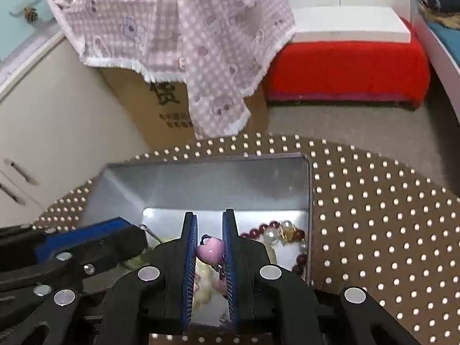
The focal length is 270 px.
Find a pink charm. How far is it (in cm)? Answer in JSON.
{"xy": [210, 252], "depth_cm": 11.8}
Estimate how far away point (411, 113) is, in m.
1.001
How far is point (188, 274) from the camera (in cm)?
8.2
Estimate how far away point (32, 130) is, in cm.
68.0
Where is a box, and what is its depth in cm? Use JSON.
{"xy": [157, 107], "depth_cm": 95.8}
